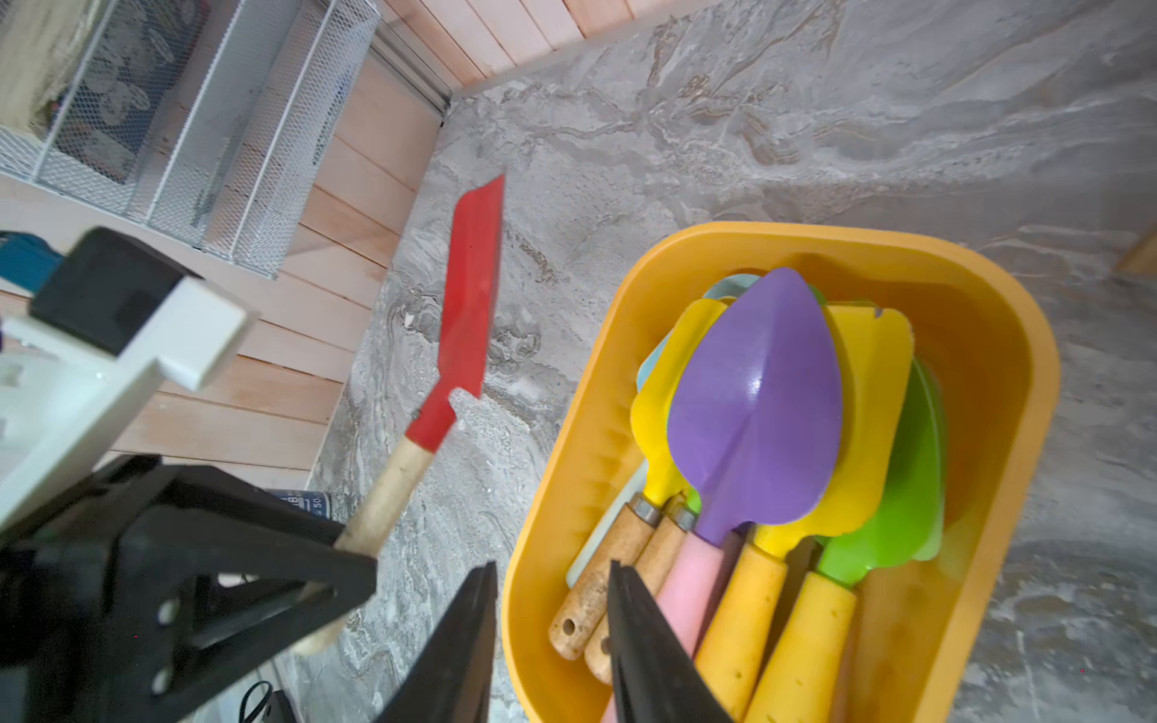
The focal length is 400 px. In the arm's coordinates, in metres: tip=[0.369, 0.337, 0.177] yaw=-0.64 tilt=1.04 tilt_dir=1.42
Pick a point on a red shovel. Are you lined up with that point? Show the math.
Red shovel: at (371, 520)
Where the gripper would land if it went straight down: (721, 568)
Gap right in the picture: about -0.102 m
Gap up in the picture: about 0.016 m
Picture right, in the arm's axes = (cos(yaw), sin(yaw)) = (cos(-0.64), sin(-0.64)) = (0.802, -0.597)
Picture up, in the arm's axes = (-sin(yaw), cos(yaw)) = (0.597, 0.802)
Move = gap right * picture right + gap up * picture up = -0.102 * (0.802, -0.597) + 0.016 * (0.597, 0.802) = (-0.072, 0.074) m
Target = tip + move = (0.369, 0.337) + (-0.072, 0.074) = (0.297, 0.411) m
Length of the move = sqrt((-0.072)^2 + 0.074^2) = 0.103 m
Lined up (within 0.02 m)? 0.103 >= 0.02, so no
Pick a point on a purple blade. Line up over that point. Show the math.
Purple blade: at (757, 408)
Where the gripper would land if it went straight down: (721, 568)
Gap right in the picture: about 0.028 m
Gap up in the picture: about 0.061 m
Picture right, in the arm's axes = (cos(yaw), sin(yaw)) = (cos(-0.64), sin(-0.64)) = (0.802, -0.597)
Picture up, in the arm's axes = (-sin(yaw), cos(yaw)) = (0.597, 0.802)
Move = gap right * picture right + gap up * picture up = 0.028 * (0.802, -0.597) + 0.061 * (0.597, 0.802) = (0.059, 0.032) m
Target = tip + move = (0.369, 0.337) + (0.059, 0.032) = (0.428, 0.369) m
Length of the move = sqrt(0.059^2 + 0.032^2) = 0.067 m
Lined up already (within 0.02 m)? 0.067 >= 0.02, so no
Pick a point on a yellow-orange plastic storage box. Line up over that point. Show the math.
Yellow-orange plastic storage box: at (986, 344)
Where the gripper would land if it went straight down: (721, 568)
Gap right in the picture: about 0.106 m
Gap up in the picture: about 0.073 m
Picture right, in the arm's axes = (cos(yaw), sin(yaw)) = (cos(-0.64), sin(-0.64)) = (0.802, -0.597)
Picture up, in the arm's axes = (-sin(yaw), cos(yaw)) = (0.597, 0.802)
Move = gap right * picture right + gap up * picture up = 0.106 * (0.802, -0.597) + 0.073 * (0.597, 0.802) = (0.129, -0.005) m
Target = tip + move = (0.369, 0.337) + (0.129, -0.005) = (0.498, 0.332) m
Length of the move = sqrt(0.129^2 + (-0.005)^2) = 0.129 m
Lined up already (within 0.02 m)? 0.129 >= 0.02, so no
